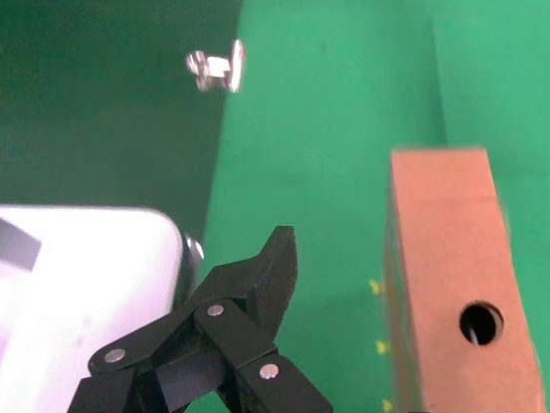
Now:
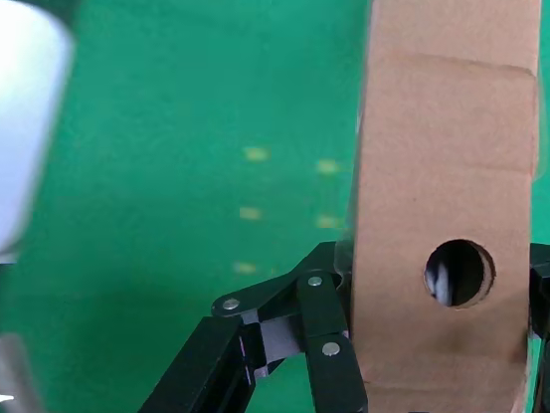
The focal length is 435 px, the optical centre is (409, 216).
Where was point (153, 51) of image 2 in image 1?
[264, 213]
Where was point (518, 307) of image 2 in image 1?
moved
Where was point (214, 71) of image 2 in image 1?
[317, 218]
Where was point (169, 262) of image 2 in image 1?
out of view
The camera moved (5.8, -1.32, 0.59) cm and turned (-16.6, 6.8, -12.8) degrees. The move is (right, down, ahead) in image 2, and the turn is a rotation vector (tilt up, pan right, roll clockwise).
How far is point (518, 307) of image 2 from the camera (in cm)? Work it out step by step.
Same point in image 1: it moved, so can't triangulate
Estimated depth ~ 12.0 cm
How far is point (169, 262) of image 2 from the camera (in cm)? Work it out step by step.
Same point in image 1: out of view, so can't triangulate
Estimated depth ~ 40.6 cm
